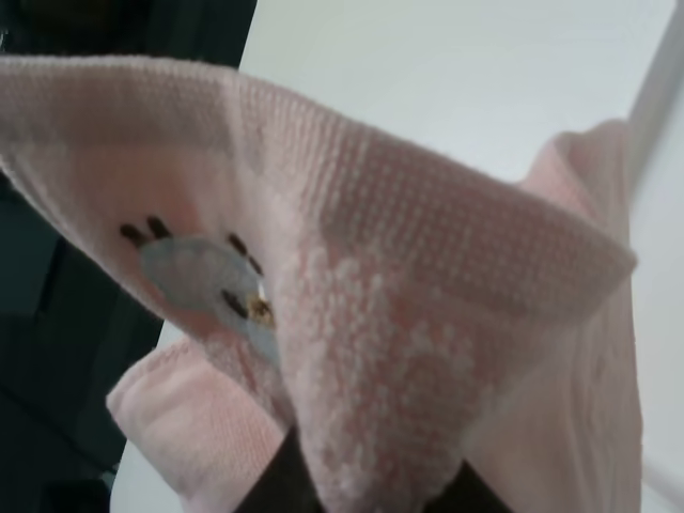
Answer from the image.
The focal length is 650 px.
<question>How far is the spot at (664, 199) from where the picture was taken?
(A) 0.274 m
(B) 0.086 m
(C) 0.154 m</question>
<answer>(A) 0.274 m</answer>
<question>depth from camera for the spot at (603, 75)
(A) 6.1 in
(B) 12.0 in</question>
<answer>(B) 12.0 in</answer>
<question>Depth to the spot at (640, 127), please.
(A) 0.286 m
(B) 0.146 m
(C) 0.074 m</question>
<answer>(A) 0.286 m</answer>
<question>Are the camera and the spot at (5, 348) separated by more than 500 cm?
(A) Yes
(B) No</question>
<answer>(B) No</answer>
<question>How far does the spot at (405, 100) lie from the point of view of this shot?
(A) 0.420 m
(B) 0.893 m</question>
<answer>(A) 0.420 m</answer>
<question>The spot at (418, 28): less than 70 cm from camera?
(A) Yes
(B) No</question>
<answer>(A) Yes</answer>
